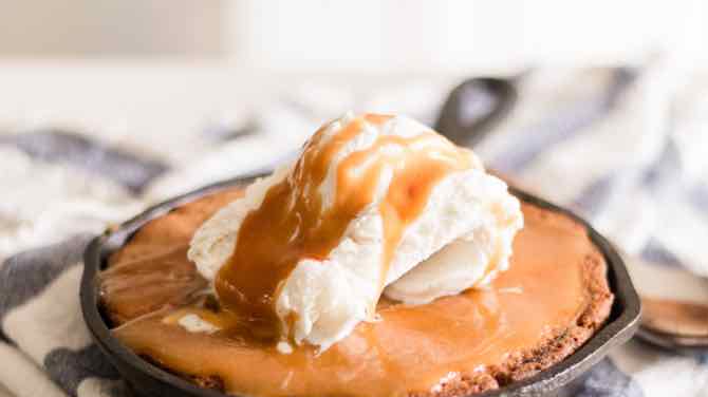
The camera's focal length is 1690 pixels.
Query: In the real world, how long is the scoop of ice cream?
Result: 9.6 cm
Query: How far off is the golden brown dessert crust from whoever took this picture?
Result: 48.1 cm
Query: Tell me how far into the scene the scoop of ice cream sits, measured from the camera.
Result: 50.4 cm
